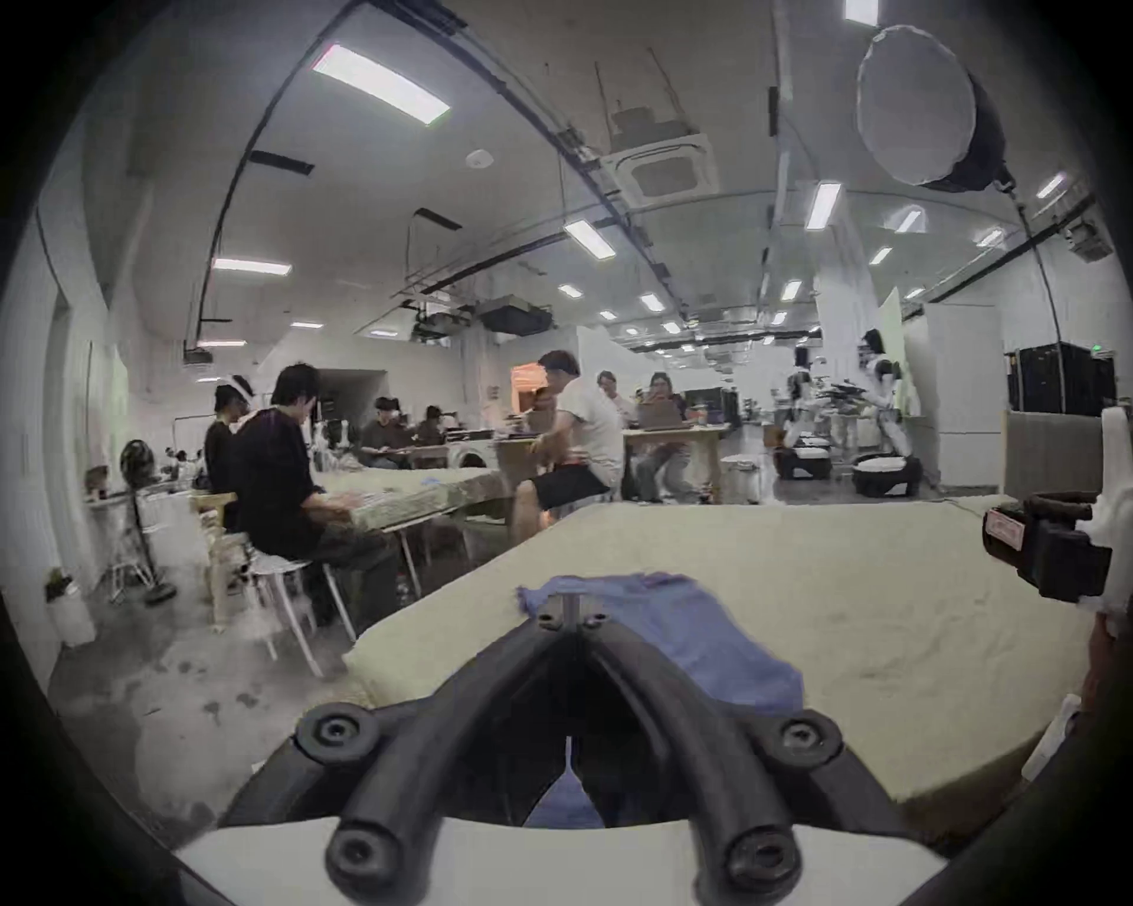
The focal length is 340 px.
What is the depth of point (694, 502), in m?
2.74
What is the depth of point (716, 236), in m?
5.78
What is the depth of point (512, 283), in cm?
740.5
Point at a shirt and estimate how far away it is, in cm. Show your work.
Position in the image: (595, 435)
Edge pixels: (577, 378), (614, 484)
Size in pixels = √((614 - 577)² + (484 - 378)²) = 112 px
Real size ≈ 61.0 cm
Depth = focal length × real size / size in pixels = 340 × 61.0 / 112 = 185.2 cm
